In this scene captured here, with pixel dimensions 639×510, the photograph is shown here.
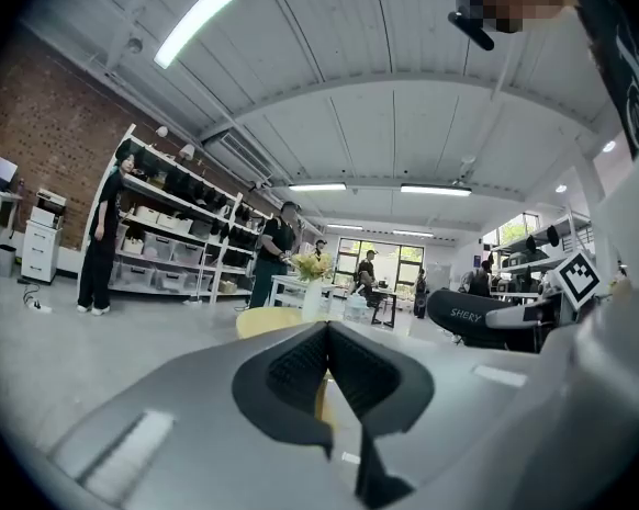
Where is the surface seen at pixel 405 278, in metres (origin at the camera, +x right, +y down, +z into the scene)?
(2.987, 0.839, 5.335)

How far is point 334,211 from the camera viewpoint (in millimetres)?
5444

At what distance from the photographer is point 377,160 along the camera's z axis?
2.555m

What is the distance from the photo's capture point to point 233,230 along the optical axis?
286.6 centimetres

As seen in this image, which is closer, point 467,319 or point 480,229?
point 467,319

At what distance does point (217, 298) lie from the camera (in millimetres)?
3026

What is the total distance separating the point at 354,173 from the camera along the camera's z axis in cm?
311.3

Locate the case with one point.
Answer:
(491, 315)

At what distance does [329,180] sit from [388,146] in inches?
61.68

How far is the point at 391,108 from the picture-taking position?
1.487 meters

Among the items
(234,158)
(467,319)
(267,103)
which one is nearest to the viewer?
(467,319)

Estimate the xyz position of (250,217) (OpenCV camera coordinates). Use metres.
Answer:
(-1.490, -0.792, 3.405)

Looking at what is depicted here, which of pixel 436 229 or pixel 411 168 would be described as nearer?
pixel 411 168

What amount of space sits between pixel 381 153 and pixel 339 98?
3.805 feet

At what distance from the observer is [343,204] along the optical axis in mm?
4777

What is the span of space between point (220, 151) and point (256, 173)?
855mm

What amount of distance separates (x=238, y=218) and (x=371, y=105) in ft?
9.591

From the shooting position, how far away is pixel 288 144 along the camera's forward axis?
8.522 ft
